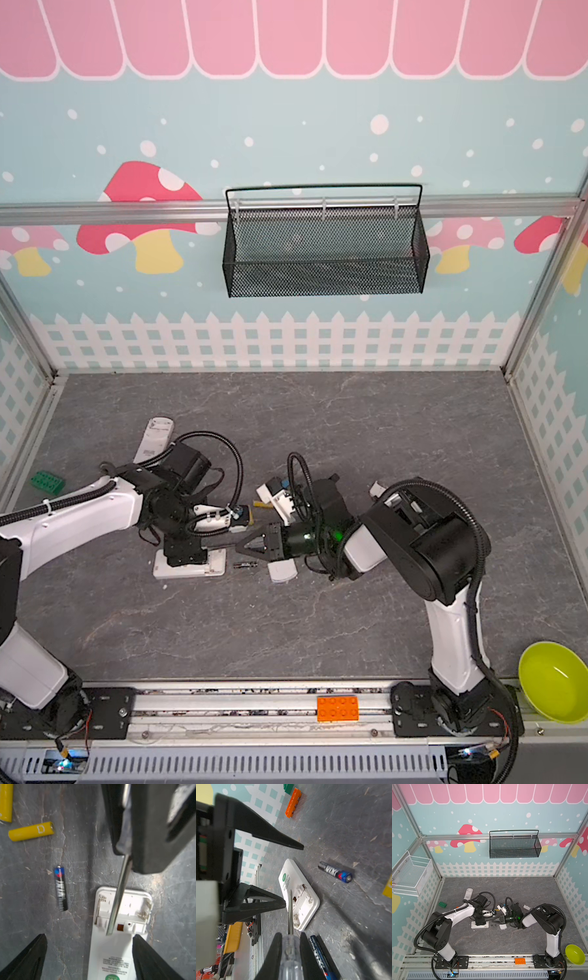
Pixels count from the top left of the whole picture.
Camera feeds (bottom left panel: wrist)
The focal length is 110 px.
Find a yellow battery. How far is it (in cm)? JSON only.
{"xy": [31, 831], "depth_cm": 10.1}
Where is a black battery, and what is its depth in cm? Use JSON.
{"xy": [61, 889], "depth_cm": 12.0}
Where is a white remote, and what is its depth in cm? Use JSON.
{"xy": [114, 953], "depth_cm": 11.1}
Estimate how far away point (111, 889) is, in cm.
10.7
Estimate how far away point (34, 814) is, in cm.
10.6
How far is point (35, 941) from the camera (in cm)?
8.1
